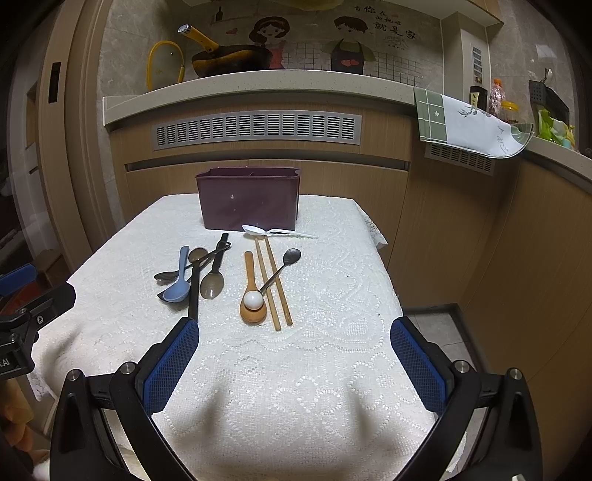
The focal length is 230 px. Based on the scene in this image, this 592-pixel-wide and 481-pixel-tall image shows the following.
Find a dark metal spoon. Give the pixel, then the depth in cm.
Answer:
[282,266], 31.6 cm

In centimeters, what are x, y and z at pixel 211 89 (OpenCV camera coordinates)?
(-20.9, -40.5, 43.6)

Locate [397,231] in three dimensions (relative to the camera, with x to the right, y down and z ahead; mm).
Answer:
(313, -60, 639)

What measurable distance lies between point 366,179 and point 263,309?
472 mm

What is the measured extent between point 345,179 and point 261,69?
547 mm

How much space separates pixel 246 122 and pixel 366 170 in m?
0.336

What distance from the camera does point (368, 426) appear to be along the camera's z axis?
0.136 meters

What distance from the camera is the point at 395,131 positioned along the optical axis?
1.613 feet

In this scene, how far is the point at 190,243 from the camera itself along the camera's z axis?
372 mm

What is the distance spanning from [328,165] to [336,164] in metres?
0.020

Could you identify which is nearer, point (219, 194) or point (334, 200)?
point (219, 194)

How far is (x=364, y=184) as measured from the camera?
0.575 meters

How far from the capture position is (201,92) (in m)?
0.439

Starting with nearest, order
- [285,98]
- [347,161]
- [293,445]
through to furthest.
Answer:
[293,445]
[285,98]
[347,161]

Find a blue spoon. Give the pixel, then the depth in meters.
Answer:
(179, 279), 0.284 meters

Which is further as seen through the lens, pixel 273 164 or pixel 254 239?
pixel 273 164

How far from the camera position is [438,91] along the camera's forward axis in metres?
0.794

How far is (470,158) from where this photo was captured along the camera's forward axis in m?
0.491

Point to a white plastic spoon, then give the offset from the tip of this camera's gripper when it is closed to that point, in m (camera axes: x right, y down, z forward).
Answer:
[275,231], offset (-0.034, -0.071, 0.264)

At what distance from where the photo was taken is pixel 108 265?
11.89 inches

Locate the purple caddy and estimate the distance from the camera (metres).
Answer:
(248,201), 0.379 metres

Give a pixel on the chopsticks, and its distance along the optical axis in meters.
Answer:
[281, 293], 0.273 meters

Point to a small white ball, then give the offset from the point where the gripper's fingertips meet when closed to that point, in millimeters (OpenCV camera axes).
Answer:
(252,300), offset (-47, 17, 111)
